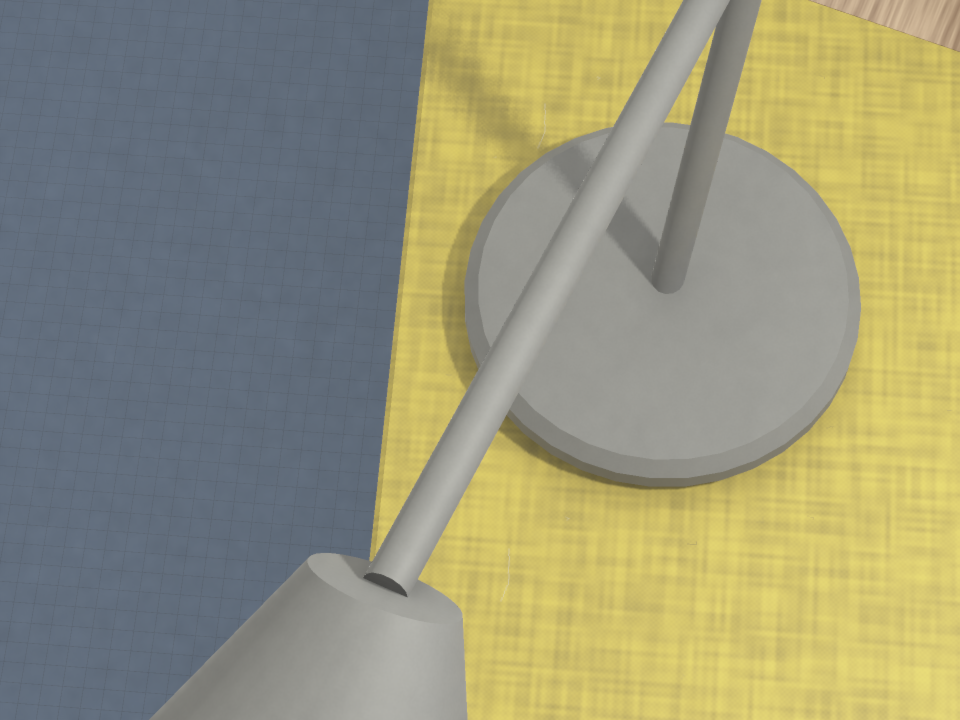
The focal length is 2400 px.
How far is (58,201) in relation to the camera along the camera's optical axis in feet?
5.477

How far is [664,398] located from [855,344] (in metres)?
0.073

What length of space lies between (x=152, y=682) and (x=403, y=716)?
99.2 centimetres

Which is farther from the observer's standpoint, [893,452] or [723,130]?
[893,452]

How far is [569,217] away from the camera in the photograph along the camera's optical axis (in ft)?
2.101

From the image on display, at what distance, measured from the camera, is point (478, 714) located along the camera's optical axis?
0.811m

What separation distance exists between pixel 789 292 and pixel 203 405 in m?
0.806

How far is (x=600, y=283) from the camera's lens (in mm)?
858

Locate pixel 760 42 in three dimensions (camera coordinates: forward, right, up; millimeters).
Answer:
(920, 107, 122)

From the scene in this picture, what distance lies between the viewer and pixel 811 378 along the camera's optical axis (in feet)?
2.763

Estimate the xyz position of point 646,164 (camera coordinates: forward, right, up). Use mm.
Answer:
(878, 61, 71)

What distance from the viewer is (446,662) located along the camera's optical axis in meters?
0.570

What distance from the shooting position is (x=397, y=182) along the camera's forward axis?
1673 millimetres

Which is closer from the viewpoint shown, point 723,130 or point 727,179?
point 723,130

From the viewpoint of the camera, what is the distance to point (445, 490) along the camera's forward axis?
591mm

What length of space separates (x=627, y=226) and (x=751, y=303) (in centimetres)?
5.3

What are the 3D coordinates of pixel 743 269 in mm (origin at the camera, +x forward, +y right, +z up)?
(860, 94, 32)

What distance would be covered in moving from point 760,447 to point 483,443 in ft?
0.827

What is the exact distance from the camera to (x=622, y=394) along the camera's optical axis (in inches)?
33.08

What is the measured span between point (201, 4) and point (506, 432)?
0.949 metres
